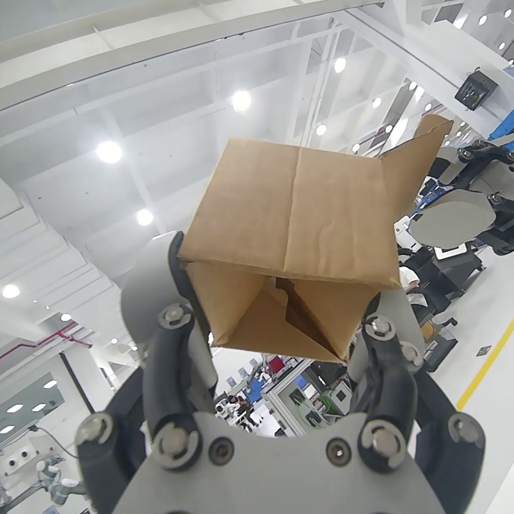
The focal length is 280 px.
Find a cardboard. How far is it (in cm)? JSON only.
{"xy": [288, 248], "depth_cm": 10.6}
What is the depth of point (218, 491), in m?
0.055
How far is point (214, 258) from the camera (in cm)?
10.1
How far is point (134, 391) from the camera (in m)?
0.081
